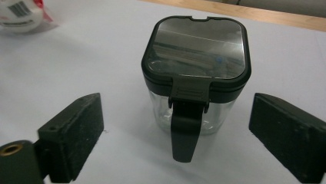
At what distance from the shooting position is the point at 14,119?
0.663ft

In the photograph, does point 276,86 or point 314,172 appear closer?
point 314,172

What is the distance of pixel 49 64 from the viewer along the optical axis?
10.10 inches

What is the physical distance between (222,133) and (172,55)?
10.1 cm

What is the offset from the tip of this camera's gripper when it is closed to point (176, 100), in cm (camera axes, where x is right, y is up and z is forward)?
(-0.1, 0.2, -1.2)

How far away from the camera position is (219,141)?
0.544ft

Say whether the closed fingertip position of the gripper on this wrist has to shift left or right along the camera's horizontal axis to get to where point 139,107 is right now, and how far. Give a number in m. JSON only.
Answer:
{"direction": "left", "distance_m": 0.036}

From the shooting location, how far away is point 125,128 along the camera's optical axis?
0.18 m

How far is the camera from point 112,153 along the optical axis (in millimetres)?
169

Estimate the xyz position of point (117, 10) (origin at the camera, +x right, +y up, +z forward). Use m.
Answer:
(-0.091, 0.164, 0.335)

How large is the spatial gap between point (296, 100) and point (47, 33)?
396mm

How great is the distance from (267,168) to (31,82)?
30.5 cm

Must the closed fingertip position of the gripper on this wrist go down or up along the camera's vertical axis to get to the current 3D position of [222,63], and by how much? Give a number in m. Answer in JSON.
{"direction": "up", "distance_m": 0.026}

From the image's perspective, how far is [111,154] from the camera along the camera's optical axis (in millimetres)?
168

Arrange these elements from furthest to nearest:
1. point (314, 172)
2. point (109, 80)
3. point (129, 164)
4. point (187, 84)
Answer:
point (109, 80), point (129, 164), point (187, 84), point (314, 172)

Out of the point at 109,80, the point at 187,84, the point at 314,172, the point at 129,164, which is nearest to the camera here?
the point at 314,172

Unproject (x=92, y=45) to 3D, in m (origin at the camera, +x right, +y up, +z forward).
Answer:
(-0.115, 0.076, 0.274)

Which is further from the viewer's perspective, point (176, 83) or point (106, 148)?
point (106, 148)

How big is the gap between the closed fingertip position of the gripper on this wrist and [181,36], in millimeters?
52

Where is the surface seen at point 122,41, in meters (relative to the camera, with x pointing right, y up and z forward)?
(-0.065, 0.082, 0.273)

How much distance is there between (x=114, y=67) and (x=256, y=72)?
191 millimetres

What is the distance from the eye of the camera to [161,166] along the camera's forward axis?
15.8cm

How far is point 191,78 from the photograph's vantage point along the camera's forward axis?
0.11m

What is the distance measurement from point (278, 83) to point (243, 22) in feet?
0.43

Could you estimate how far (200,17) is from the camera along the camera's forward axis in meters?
0.30

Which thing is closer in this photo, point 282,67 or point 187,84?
point 187,84

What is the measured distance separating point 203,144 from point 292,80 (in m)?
0.14
